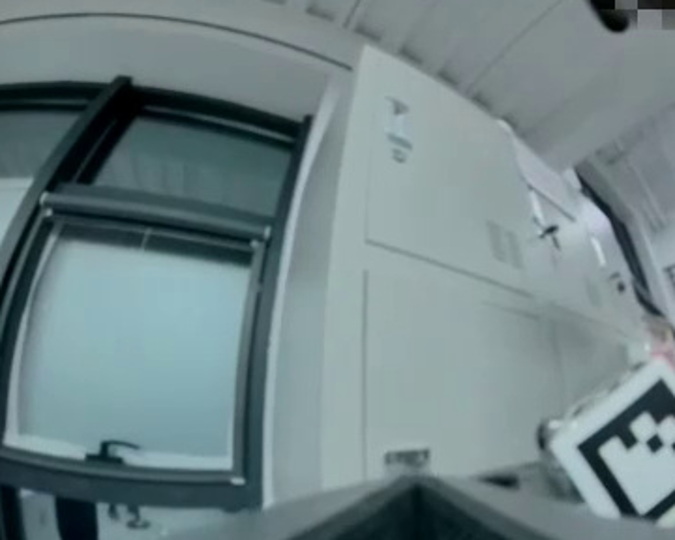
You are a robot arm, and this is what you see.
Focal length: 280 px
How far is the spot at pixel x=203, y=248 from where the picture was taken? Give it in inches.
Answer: 39.7 inches.
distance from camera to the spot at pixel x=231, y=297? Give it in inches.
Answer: 37.9 inches.
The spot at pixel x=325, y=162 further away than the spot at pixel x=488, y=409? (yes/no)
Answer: Yes.
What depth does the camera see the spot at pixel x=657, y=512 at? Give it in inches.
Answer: 1.4 inches.
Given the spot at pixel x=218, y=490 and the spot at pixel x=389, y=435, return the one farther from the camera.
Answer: The spot at pixel x=218, y=490.
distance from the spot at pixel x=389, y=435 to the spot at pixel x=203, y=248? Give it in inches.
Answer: 38.9 inches.
